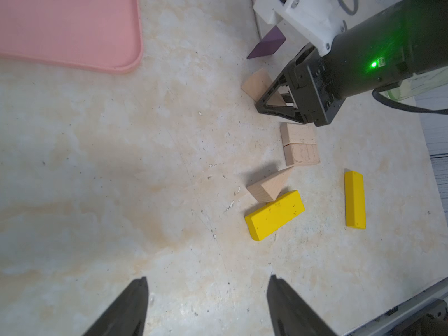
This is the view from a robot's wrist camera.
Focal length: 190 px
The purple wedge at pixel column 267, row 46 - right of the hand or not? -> Yes
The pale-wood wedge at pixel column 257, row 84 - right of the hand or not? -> Yes
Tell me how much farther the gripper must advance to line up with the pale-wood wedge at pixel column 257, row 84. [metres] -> 0.216
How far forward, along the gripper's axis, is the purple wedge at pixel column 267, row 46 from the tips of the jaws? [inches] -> 10.7
